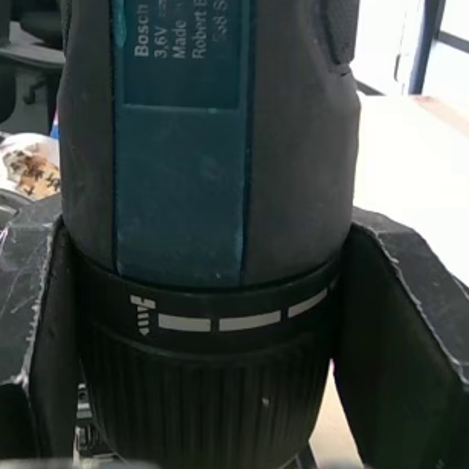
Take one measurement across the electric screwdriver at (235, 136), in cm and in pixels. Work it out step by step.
Real size ~ 3.5 cm
Opposite edges: (60, 136), (356, 136)
Size in pixels = 356 - 60 = 296 px
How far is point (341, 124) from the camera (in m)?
0.068
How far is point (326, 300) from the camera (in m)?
0.077
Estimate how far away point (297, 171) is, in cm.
6.7
